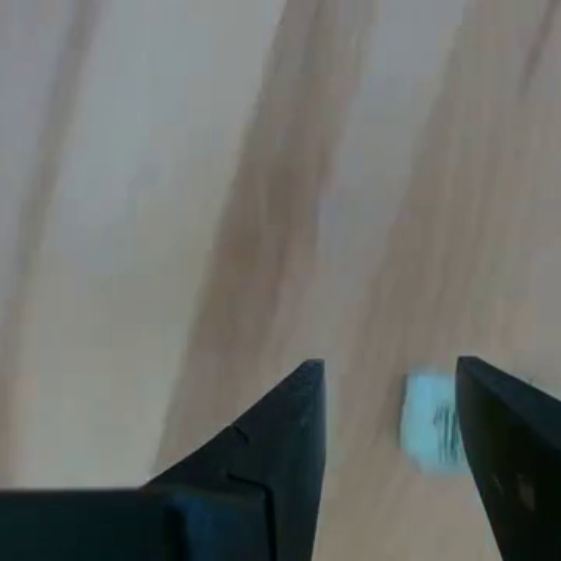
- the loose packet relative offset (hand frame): 1.7 centimeters right / 3.8 centimeters down / 3.8 centimeters forward
